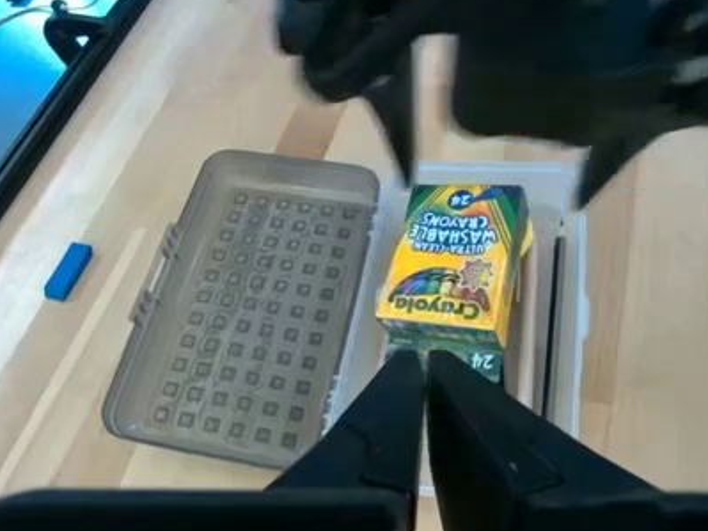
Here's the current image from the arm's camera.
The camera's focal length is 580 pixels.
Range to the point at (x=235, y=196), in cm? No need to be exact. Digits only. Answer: 46
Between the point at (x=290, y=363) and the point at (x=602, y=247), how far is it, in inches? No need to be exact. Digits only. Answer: 9
